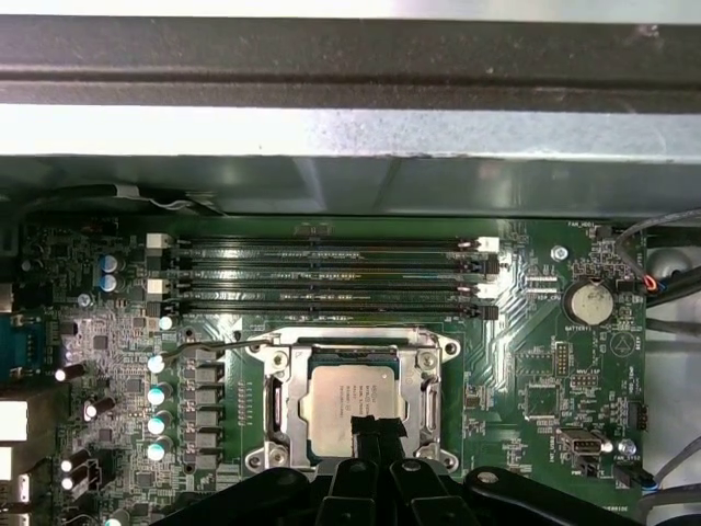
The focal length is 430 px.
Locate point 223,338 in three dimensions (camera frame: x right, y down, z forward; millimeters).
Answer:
(-61, 33, 208)

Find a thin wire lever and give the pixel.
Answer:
(220, 344)

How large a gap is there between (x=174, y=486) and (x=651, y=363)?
250mm

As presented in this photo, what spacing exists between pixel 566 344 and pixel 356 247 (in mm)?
113

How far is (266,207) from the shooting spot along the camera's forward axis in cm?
19.9

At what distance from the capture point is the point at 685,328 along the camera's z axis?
0.226m

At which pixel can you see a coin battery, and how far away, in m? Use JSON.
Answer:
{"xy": [592, 301], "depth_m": 0.203}

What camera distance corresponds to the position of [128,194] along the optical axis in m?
0.165

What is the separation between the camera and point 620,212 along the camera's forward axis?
17.5 centimetres

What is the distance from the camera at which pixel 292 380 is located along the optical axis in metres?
0.200

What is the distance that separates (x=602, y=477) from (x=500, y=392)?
0.218 feet

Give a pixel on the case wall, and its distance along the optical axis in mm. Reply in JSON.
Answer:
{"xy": [351, 133], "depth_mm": 60}

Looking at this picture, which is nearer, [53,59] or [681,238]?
[53,59]

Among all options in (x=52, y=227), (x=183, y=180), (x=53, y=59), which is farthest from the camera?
(x=52, y=227)

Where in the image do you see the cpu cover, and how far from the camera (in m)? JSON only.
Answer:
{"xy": [283, 396], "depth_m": 0.202}

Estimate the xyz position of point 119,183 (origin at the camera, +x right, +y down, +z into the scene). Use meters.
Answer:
(-0.085, -0.031, 0.159)

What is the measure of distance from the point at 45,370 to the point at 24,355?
12 mm

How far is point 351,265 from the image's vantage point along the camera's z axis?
20.7cm

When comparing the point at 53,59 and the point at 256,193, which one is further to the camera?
the point at 256,193

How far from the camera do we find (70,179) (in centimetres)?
14.5

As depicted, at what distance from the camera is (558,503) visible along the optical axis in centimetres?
9.7
